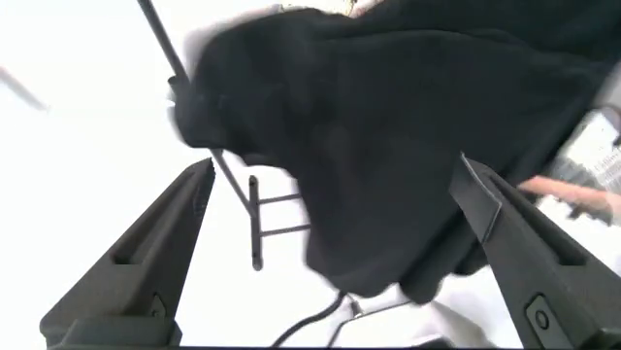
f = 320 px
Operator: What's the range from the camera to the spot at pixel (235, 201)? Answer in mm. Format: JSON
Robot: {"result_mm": 1313}
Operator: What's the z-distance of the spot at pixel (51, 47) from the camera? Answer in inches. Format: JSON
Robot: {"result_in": 48.6}
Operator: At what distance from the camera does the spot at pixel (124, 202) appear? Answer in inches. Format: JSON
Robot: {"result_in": 52.6}
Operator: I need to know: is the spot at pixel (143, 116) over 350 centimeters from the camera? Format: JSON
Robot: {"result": false}
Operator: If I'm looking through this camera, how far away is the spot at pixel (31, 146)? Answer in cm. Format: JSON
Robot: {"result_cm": 150.8}
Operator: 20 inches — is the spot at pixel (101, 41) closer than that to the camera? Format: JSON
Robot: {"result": false}
